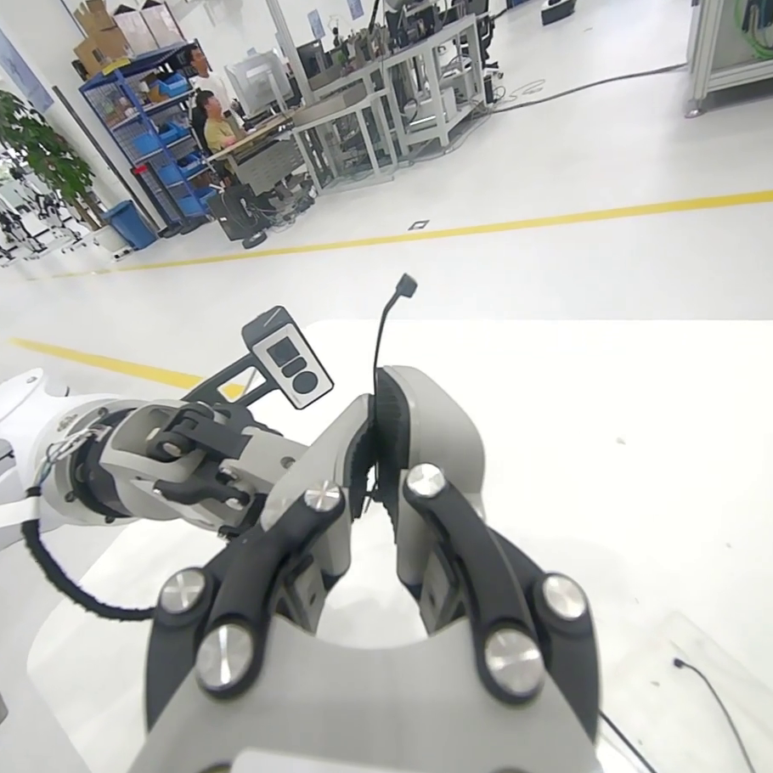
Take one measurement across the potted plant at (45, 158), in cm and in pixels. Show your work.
Physical size ≈ 51.8 cm
Opposite edges: (34, 171), (64, 138)
Apparent size = √((64 − 34)² + (171 − 138)²) = 45 px
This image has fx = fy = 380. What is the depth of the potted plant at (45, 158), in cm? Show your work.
Distance from the camera = focal length × physical size / apparent size = 380 × 51.8 / 45 = 437.4 cm
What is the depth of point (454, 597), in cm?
7.5
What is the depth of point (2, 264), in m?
5.768
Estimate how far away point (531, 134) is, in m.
3.065
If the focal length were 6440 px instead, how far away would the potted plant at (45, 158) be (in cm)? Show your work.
Distance from the camera = focal length × physical size / apparent size = 6440 × 51.8 / 45 = 7413.2 cm
